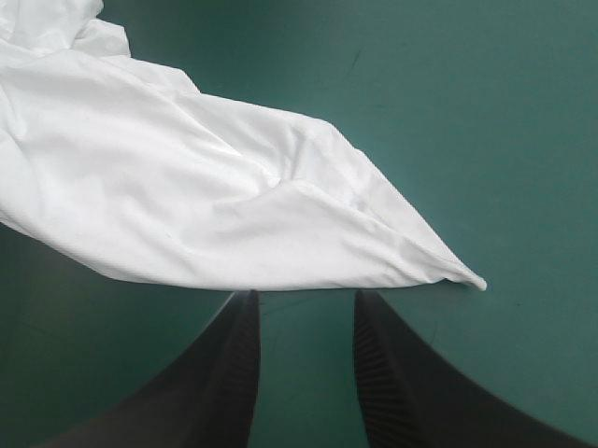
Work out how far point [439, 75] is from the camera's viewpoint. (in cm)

roughly 35.4 cm

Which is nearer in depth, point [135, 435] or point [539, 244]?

point [135, 435]

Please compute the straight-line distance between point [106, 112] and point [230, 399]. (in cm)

roughly 33.7 cm

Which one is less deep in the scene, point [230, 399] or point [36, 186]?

point [230, 399]

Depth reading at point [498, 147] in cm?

roughly 33.8 cm

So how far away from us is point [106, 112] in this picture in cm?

roughly 37.0 cm

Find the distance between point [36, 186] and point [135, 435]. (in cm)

roughly 35.0 cm

